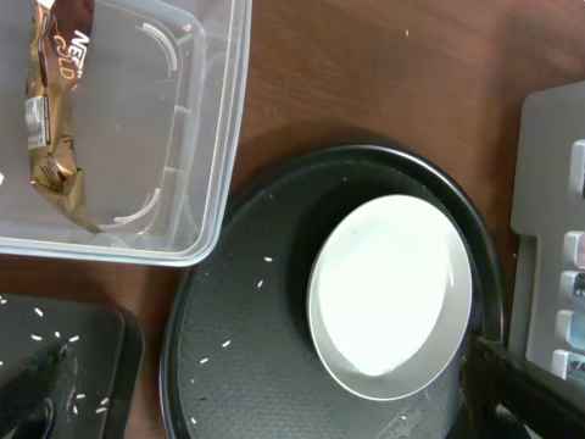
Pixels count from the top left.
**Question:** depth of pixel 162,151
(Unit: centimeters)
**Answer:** Approx. 29.2 centimeters

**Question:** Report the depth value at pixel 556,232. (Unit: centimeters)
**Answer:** Approx. 42.6 centimeters

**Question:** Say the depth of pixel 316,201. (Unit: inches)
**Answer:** Approx. 13.8 inches

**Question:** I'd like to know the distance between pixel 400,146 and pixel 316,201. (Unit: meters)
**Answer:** Approx. 0.098 meters

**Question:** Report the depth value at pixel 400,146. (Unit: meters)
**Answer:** Approx. 0.375 meters

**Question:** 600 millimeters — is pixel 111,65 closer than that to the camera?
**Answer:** Yes

